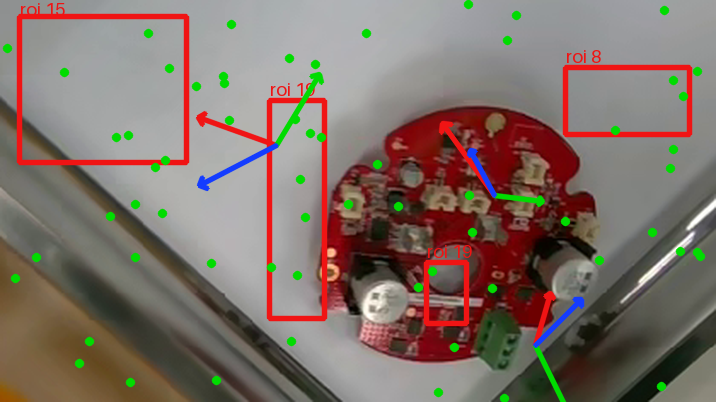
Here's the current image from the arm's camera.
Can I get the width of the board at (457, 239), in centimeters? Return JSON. {"estimate_cm": 8.9}
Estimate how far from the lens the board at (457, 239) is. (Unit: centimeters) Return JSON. {"estimate_cm": 21.8}
